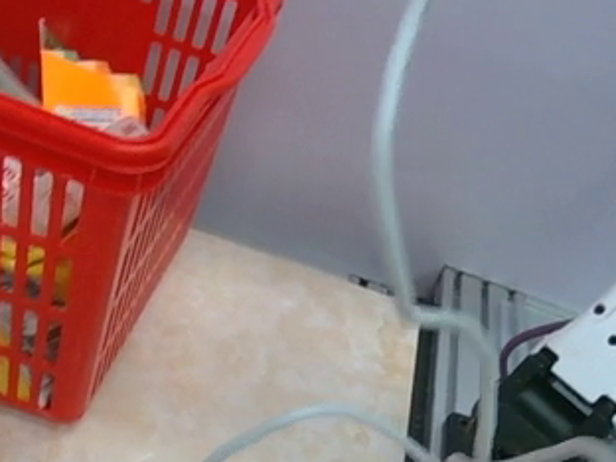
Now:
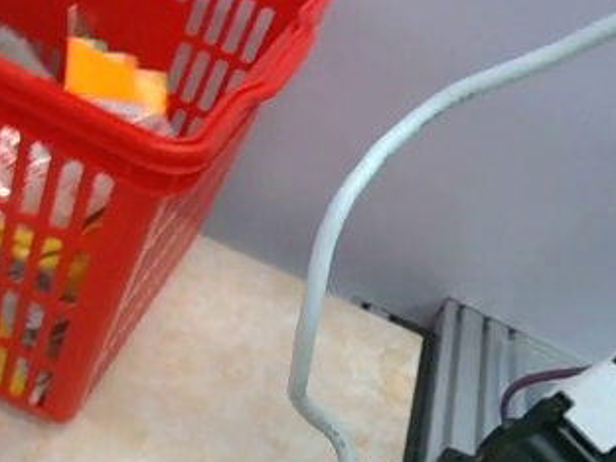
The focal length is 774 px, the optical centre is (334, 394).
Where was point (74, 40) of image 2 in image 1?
[45, 53]
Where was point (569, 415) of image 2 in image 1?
[555, 369]
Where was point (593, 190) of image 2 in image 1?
[576, 144]
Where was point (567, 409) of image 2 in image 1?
[553, 363]
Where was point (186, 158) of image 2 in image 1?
[147, 157]
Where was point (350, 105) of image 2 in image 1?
[325, 86]
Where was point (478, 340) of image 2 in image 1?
[478, 305]
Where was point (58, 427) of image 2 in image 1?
[67, 428]
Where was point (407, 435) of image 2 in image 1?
[411, 404]
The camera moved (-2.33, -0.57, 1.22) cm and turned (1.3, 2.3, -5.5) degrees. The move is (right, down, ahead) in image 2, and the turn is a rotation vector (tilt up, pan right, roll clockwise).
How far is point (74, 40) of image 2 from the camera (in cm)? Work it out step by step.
Same point in image 1: (45, 53)
Lens distortion: small
Corrected for the turn = (45, 53) rotated by (-1.3, -2.3, 5.5) degrees = (46, 41)
Shift in x = 46 - 74 = -28 px
Pixels from centre = 46 - 334 = -288 px
Depth = (focal length * move right - pixels from centre * move ahead) / shift = (774 * (-2.33) - (-288) * 1.22) / (-28) = (-1803.42 - (-351.36)) / (-28) = -1452.06 / (-28) = 51.9 cm
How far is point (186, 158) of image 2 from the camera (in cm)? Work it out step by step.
Same point in image 1: (147, 157)
Lens distortion: small
Corrected for the turn = (147, 157) rotated by (-1.3, -2.3, 5.5) degrees = (138, 155)
Shift in x = 138 - 186 = -48 px
Pixels from centre = 138 - 334 = -196 px
Depth = (focal length * move right - pixels from centre * move ahead) / shift = (774 * (-2.33) - (-196) * 1.22) / (-48) = (-1803.42 - (-239.12)) / (-48) = -1564.3 / (-48) = 32.6 cm
